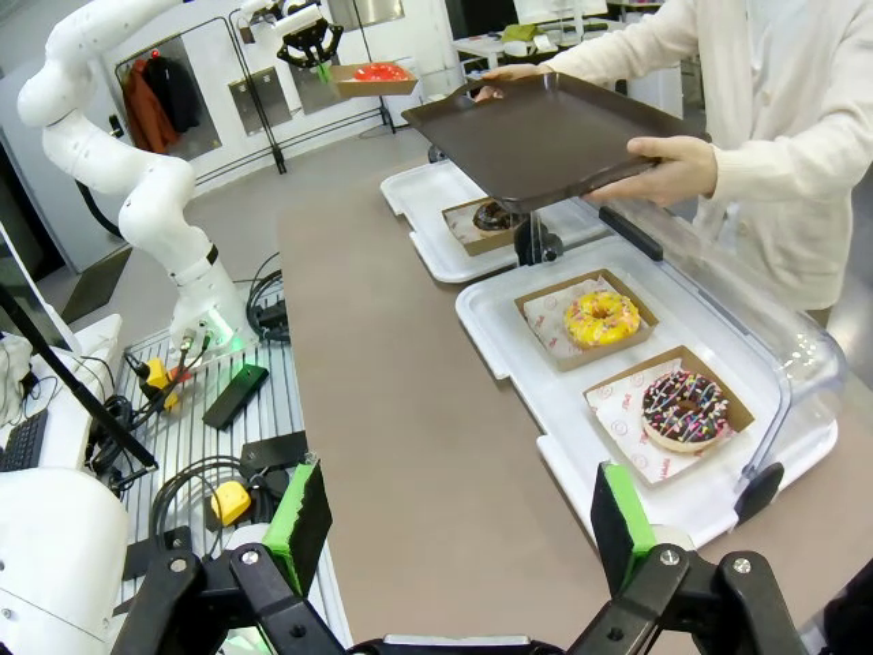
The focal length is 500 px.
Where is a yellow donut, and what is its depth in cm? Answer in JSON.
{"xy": [604, 317], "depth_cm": 58.8}
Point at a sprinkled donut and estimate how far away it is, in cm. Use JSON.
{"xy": [684, 405], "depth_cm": 45.6}
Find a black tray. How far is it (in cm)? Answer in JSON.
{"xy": [565, 128], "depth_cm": 56.1}
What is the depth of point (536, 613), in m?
0.38
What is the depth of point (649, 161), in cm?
43.2
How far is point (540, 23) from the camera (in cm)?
287.9
